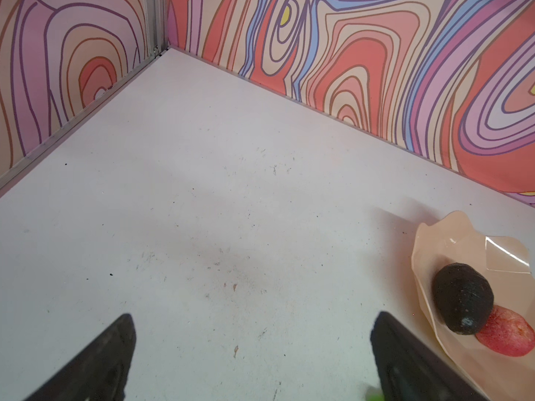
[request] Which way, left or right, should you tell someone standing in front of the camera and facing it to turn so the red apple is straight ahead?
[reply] left
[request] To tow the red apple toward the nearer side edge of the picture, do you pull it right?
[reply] yes
